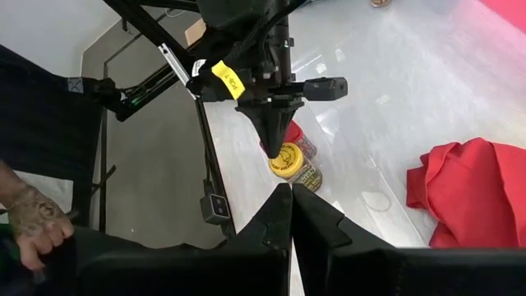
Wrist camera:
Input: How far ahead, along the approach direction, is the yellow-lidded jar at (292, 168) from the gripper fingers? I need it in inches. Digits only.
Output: 9
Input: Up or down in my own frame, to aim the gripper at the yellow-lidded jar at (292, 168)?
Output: down
